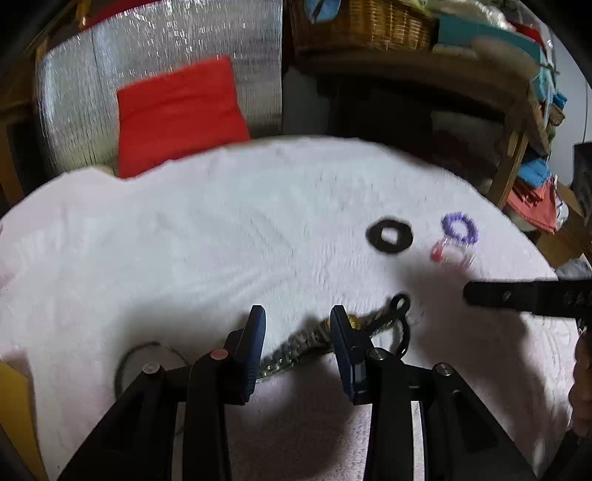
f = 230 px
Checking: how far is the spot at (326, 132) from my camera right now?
91.4 cm

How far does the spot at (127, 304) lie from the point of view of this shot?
14.6 cm

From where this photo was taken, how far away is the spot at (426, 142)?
60.5 cm

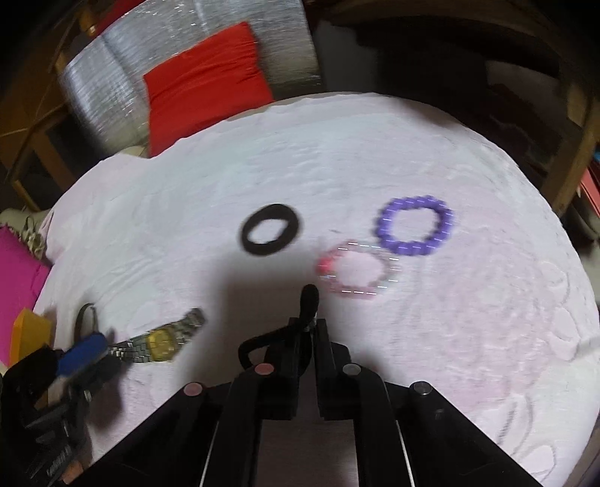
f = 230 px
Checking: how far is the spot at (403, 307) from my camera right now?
12.2 cm

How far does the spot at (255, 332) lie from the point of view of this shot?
13.3 cm

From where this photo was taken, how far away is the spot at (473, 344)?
9.9 cm

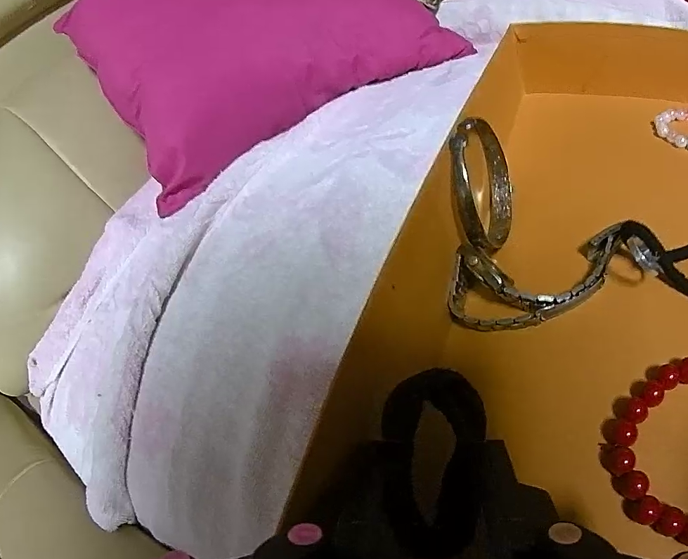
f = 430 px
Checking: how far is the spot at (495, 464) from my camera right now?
9.3 cm

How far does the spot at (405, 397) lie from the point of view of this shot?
11.5 cm

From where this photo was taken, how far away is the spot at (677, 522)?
8.3 cm

